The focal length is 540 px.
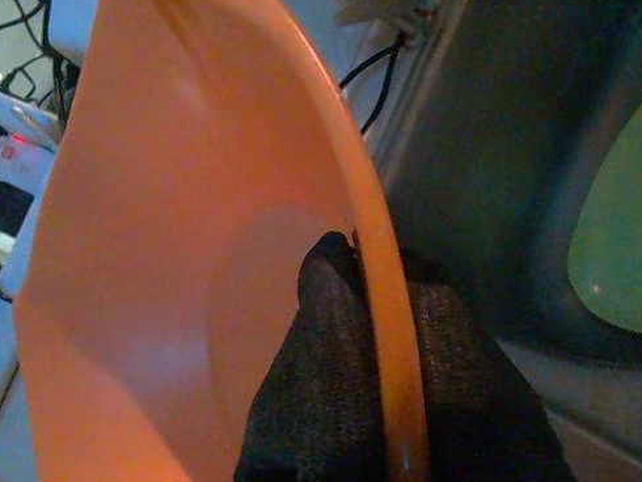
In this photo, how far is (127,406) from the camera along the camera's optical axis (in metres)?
0.205

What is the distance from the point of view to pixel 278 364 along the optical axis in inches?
2.66

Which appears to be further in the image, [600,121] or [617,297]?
[600,121]

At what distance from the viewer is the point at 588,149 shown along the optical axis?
433mm

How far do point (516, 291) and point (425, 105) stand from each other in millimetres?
163

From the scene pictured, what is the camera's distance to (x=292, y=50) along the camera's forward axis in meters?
0.082

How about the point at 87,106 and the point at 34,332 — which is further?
the point at 34,332

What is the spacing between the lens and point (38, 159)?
19.58 inches

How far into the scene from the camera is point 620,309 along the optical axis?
35.3 centimetres

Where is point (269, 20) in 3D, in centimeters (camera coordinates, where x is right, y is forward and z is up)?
(-0.9, 8.8, 3.7)

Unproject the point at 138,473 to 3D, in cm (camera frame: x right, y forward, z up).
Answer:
(-6.7, 19.3, -8.5)

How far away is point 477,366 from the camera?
64 millimetres

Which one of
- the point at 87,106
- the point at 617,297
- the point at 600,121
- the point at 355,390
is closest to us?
the point at 355,390

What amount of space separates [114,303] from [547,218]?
349mm

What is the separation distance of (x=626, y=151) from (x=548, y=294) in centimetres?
12.8

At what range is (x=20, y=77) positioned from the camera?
500mm

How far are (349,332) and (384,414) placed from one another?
0.011m

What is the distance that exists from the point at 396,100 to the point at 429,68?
0.049 meters

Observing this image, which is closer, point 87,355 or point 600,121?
point 87,355

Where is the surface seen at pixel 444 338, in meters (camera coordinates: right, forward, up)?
(0.016, 0.066, -0.012)

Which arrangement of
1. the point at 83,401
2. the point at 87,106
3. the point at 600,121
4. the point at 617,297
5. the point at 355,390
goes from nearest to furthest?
the point at 355,390, the point at 87,106, the point at 83,401, the point at 617,297, the point at 600,121

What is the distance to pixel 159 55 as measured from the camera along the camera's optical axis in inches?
5.70

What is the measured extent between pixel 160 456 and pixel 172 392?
2.3cm
